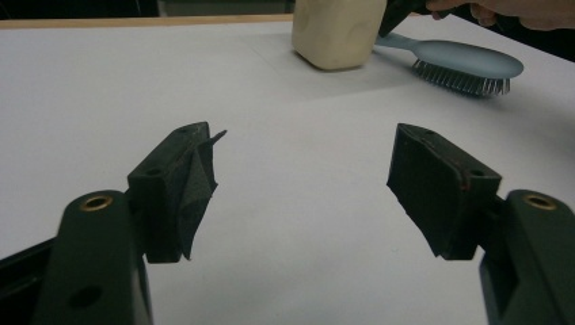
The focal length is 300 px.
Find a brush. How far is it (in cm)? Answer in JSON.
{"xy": [465, 68], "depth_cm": 32.6}
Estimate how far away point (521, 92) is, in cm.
38.6
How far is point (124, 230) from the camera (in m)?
0.063
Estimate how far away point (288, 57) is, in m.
0.366
